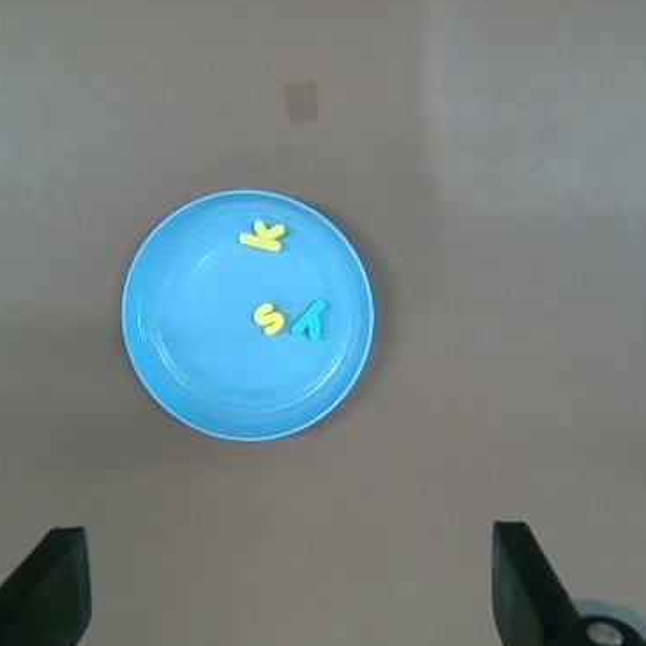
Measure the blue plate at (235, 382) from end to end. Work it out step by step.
Actual size: about 19.7 cm
Edges: (122, 315), (373, 315)
Size in pixels = 373 - 122 = 251 px
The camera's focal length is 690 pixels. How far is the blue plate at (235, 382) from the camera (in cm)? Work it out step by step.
Depth = focal length * actual size / size in pixels = 690 * 19.7 / 251 = 54.2 cm
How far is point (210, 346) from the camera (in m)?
0.560
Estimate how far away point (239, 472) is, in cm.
57.3
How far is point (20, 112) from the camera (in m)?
0.551
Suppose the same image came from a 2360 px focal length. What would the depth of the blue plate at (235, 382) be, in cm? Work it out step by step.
Depth = focal length * actual size / size in pixels = 2360 * 19.7 / 251 = 185.2 cm
